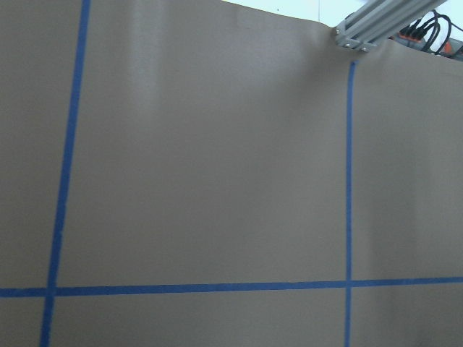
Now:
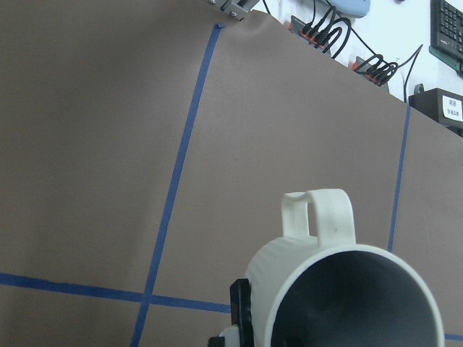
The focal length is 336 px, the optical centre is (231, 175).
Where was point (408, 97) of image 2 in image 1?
out of view
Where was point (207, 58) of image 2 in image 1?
[350, 91]
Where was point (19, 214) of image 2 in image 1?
[262, 240]
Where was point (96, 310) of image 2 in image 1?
[320, 297]
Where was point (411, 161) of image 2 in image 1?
out of view
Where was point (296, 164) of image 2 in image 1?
[431, 157]
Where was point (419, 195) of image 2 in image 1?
out of view
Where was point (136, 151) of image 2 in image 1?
[319, 178]
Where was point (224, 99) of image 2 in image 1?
[368, 120]
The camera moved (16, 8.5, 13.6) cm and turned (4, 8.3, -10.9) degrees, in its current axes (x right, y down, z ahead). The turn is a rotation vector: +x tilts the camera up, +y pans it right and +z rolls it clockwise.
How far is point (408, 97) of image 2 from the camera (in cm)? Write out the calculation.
Match in image 1: out of view, so can't triangulate
Estimated depth ≈ 79.7 cm
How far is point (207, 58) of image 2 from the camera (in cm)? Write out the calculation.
Match in image 1: (350, 91)
Lens distortion: small
Corrected for the turn = (350, 91) rotated by (-4, -8.3, 10.9) degrees = (307, 136)
Parallax in x = 307 - 207 = 100 px
Pixels from centre = 307 - 231 = 76 px
Depth = (focal length · move right - pixels from centre · move ahead) / parallax = (336 · 16 - 76 · 13.6) / 100 = (5376 - 1033.6) / 100 = 4342.4 / 100 = 43.4 cm
